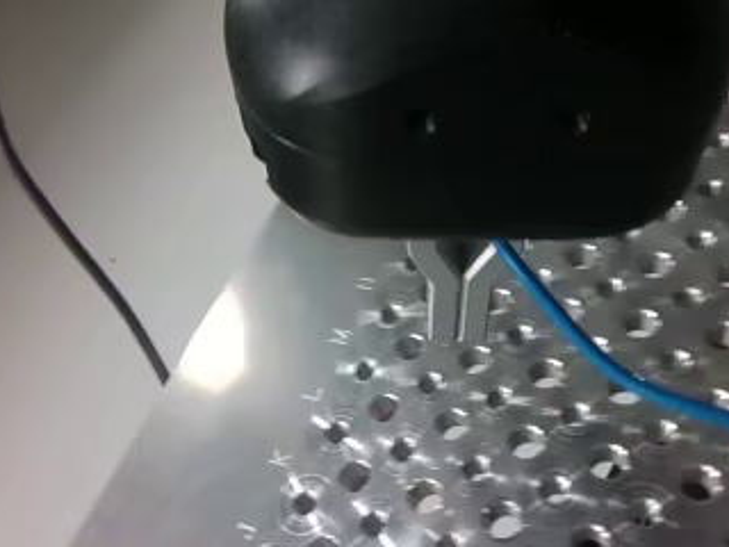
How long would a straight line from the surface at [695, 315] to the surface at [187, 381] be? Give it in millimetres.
About 149 mm.
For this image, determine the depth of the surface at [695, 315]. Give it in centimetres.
About 18 cm.
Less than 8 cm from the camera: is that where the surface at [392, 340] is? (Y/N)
N.
